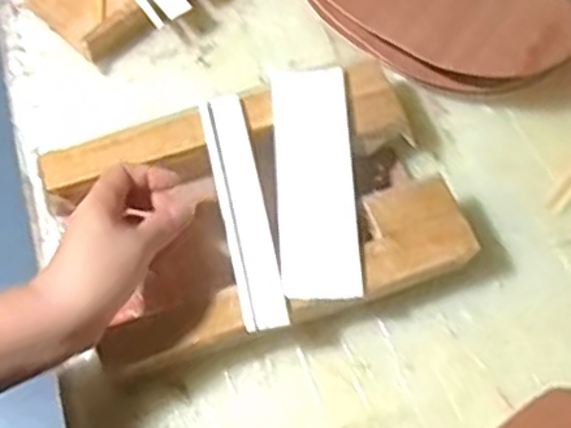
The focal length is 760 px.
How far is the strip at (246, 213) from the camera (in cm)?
53.7
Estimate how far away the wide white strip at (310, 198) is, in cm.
54.1
